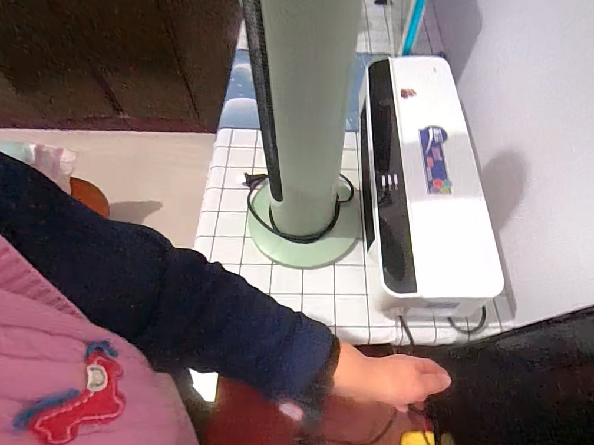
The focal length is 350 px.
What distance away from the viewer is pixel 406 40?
2.689ft

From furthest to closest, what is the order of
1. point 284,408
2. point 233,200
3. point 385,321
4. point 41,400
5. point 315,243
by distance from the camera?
point 233,200 > point 315,243 > point 385,321 > point 284,408 > point 41,400

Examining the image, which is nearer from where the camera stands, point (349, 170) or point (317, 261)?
point (317, 261)

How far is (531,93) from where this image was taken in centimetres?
77.1

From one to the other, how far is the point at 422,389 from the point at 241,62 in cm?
90.9

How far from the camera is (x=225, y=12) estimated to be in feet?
1.462

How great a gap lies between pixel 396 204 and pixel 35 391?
2.375 feet

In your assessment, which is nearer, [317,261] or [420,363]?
[420,363]

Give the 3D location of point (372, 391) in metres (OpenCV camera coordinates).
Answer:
(0.085, 0.187, 0.382)

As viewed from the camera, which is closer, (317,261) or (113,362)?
(113,362)

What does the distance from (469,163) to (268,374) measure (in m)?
0.486

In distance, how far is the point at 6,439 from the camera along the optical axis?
189 millimetres

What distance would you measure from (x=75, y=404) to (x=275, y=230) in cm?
48.9

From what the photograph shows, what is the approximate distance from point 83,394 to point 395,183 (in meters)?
0.510

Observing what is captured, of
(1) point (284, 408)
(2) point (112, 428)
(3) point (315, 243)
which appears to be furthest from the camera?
(3) point (315, 243)

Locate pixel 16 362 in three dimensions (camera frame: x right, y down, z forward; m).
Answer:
(-0.145, 0.073, 0.195)

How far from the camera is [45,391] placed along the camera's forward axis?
202 millimetres

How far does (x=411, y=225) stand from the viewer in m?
0.553

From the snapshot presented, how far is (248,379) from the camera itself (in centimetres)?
38.5

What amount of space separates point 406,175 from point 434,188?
0.169ft

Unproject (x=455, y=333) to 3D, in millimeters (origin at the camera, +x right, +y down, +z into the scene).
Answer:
(283, 196, 599)

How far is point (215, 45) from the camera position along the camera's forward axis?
1.755 feet

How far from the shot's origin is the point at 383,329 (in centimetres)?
61.1
